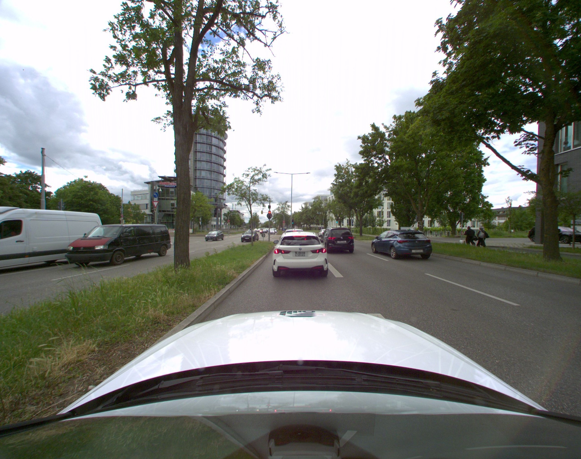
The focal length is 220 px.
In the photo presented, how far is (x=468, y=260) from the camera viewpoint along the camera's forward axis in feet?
30.7

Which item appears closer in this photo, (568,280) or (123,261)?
(568,280)

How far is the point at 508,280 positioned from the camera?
6.13m

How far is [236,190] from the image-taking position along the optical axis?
47.0 ft

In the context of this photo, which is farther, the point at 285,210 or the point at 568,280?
the point at 285,210

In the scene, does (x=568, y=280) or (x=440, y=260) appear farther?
(x=440, y=260)

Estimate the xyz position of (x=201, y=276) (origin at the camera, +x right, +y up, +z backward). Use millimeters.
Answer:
(-2505, -1297, -5863)

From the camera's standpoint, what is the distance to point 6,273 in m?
8.29

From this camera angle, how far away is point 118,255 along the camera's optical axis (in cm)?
1000

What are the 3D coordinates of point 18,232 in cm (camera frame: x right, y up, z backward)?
(-1108, -19, -874)

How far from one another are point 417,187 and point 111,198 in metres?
63.9

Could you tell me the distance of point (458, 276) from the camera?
6779 millimetres

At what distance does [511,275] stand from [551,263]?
1.60 meters

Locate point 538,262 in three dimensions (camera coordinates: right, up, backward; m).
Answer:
(8.58, -1.19, -7.64)

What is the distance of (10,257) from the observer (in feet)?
27.7

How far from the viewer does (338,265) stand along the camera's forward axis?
9.03 metres

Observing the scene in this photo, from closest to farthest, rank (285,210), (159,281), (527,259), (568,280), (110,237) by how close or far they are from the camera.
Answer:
(159,281), (568,280), (527,259), (110,237), (285,210)

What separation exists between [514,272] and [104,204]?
6638cm

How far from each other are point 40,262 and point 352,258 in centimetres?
1407

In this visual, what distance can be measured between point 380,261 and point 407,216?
25511 millimetres

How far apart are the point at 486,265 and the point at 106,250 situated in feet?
52.9

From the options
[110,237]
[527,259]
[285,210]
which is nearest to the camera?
[527,259]

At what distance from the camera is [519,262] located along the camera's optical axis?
308 inches
